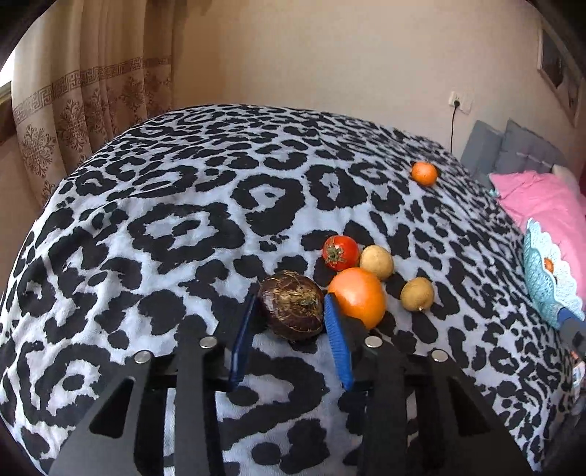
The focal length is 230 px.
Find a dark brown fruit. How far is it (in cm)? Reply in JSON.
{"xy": [291, 304], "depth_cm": 11.4}
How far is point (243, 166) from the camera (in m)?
0.235
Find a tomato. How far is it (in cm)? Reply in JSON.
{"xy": [340, 252], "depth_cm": 15.4}
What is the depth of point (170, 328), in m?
0.116
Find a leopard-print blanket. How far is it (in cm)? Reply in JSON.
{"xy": [183, 226], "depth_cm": 17.0}
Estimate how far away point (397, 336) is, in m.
0.134
